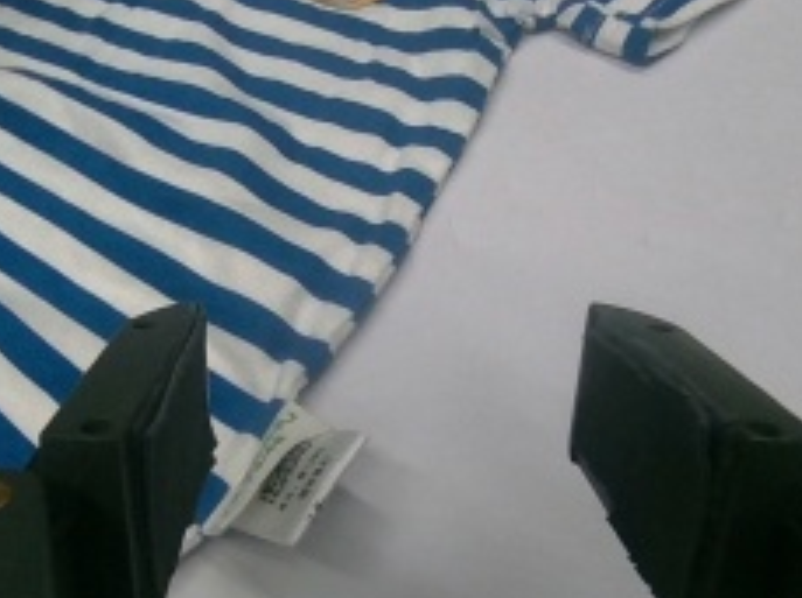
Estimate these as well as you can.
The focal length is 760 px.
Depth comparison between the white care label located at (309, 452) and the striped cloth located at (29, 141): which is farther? the striped cloth
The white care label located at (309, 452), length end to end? 2.5 centimeters
